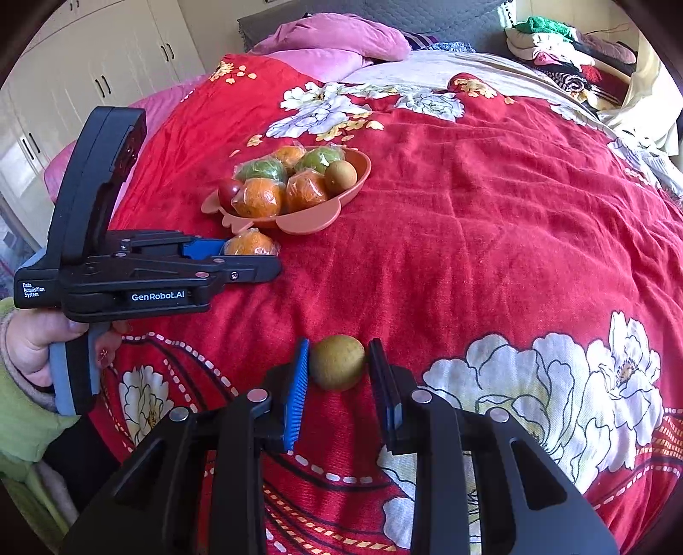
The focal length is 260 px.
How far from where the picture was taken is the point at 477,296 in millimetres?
122

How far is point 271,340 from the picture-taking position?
14.8 centimetres

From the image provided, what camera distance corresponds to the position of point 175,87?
0.38 m

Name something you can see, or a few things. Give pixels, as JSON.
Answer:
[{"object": "white printed flower", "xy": [555, 384]}]

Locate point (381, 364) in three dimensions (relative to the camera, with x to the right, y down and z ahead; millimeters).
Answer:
(17, 32, 95)

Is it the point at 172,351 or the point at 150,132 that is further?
the point at 150,132

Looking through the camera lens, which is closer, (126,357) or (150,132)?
(126,357)

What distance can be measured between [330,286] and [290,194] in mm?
87

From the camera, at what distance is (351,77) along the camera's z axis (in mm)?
584

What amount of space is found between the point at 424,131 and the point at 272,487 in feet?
1.09

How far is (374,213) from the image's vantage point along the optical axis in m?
0.18

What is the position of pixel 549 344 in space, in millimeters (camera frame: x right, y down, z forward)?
(103, 30, 94)

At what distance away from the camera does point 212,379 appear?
13.8 centimetres

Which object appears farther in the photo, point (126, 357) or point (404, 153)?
point (404, 153)

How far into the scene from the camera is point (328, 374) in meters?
0.11

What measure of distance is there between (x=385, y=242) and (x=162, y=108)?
21.33 inches

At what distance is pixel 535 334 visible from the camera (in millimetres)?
100

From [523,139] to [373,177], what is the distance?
17.8 centimetres
